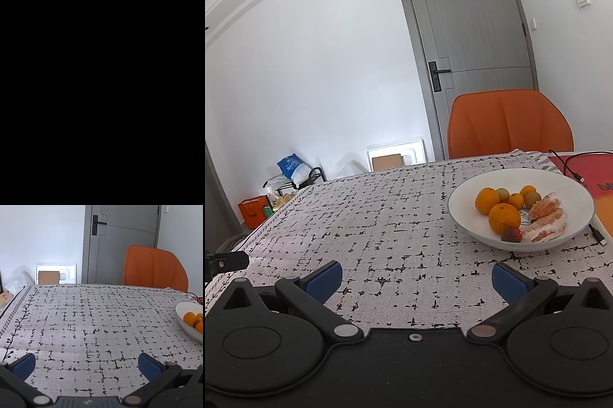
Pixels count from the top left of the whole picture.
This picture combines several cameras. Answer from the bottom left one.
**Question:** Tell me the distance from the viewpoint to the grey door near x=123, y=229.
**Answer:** 158.7 cm

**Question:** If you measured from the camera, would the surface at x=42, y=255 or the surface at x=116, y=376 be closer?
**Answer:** The surface at x=116, y=376

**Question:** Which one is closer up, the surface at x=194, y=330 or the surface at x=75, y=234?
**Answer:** The surface at x=194, y=330

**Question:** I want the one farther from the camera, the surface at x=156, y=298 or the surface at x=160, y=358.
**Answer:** The surface at x=156, y=298

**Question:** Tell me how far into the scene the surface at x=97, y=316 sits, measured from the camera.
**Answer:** 37.7 cm

